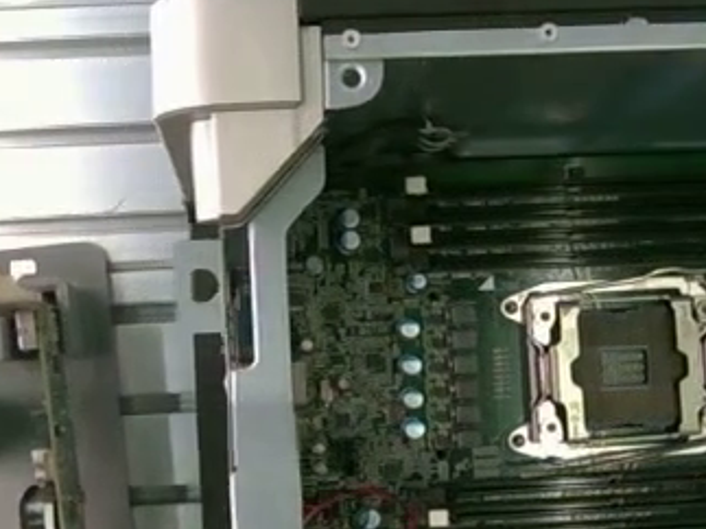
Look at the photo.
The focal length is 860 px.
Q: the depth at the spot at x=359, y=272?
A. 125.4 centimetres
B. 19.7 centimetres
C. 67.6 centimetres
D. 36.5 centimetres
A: D
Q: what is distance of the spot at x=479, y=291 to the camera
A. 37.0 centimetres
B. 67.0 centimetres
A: A
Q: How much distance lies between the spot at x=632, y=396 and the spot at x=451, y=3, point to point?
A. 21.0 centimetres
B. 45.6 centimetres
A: A
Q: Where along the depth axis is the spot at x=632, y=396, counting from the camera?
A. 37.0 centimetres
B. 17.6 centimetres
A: A
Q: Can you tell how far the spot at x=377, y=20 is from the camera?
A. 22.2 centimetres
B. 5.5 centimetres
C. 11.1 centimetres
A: A
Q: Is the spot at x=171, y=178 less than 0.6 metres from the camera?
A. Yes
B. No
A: A
